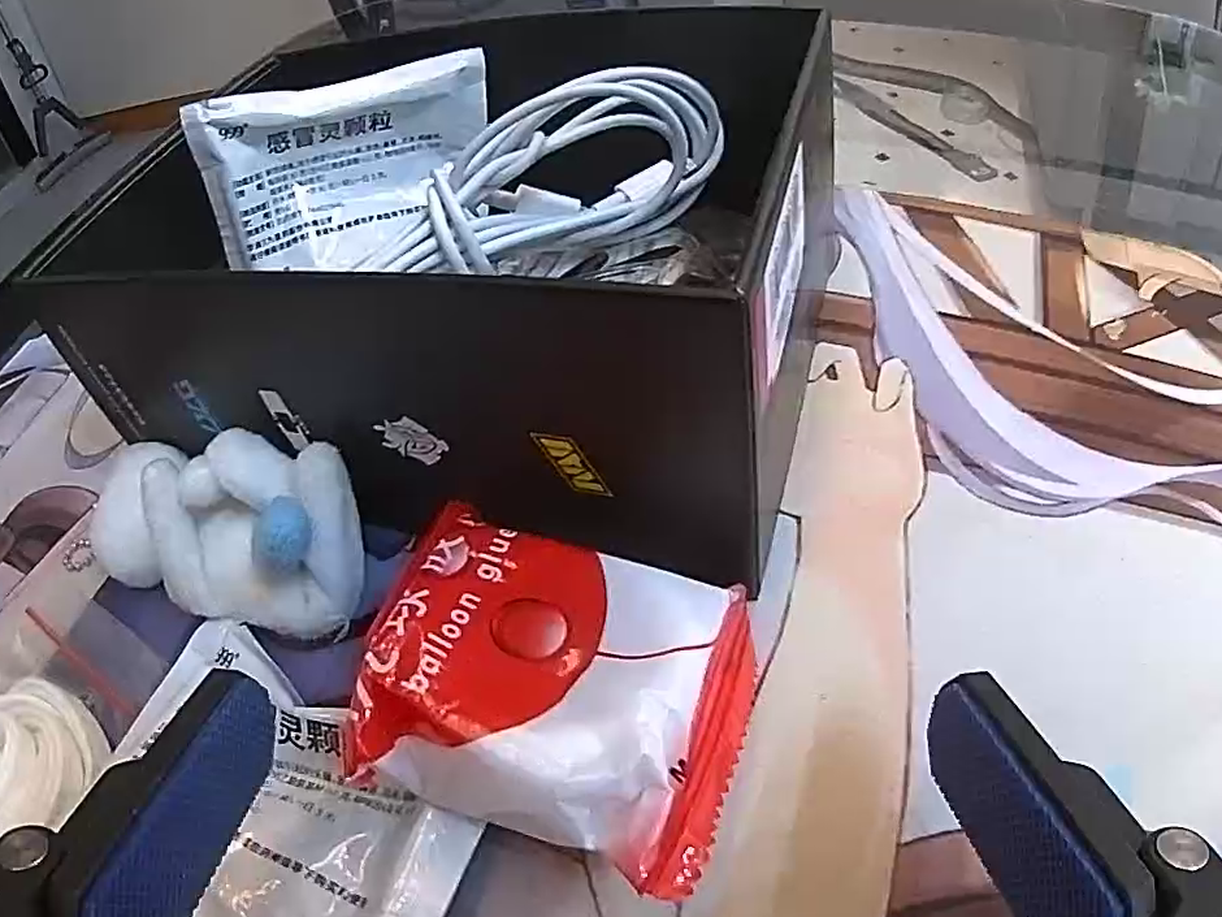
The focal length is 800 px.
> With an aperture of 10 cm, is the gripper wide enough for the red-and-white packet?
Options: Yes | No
Yes
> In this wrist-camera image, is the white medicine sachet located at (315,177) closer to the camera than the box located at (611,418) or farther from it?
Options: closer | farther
farther
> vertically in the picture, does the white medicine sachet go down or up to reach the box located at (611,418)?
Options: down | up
down
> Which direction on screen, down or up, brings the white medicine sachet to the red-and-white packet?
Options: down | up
down
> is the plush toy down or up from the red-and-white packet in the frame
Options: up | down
up
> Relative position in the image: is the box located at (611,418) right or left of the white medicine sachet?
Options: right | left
right
